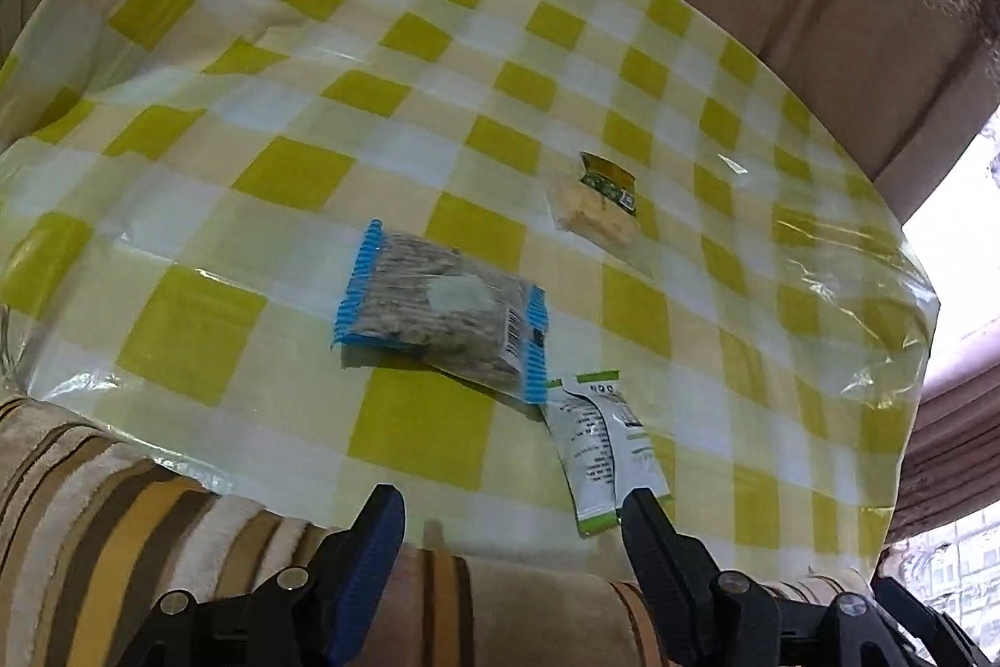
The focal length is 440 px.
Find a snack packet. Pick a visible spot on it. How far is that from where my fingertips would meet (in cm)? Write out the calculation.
Where the fingertips would meet: pixel (511, 492), depth ≈ 13.1 cm
Snack packet: pixel (477, 322), depth ≈ 18.8 cm
Forward = object depth - fingertip depth = 18.8 - 13.1 = 5.7 cm
Right of the fingertips ≈ -1.5 cm
Down from the fingertips ≈ -5.9 cm
Total distance = √(forward² + right² + down²) = √(5.7² + (-1.5)² + (-5.9)²) = 8.3 cm
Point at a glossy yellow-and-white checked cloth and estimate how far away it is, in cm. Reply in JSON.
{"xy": [249, 76], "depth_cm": 21.8}
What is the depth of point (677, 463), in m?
0.232
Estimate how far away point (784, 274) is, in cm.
39.8
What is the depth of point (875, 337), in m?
0.345
